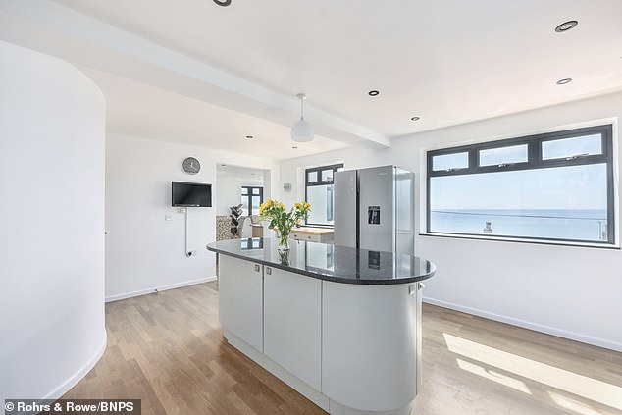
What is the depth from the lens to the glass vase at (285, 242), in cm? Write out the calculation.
Opposite edges: (284, 230), (283, 252)
Real size across the view ~ 22.2 cm
Apparent size = sqrt((284 - 283)**2 + (252 - 230)**2) = 22 px
Focal length ~ 270 px
Depth = focal length * real size / apparent size = 270 * 22.2 / 22 = 272.5 cm
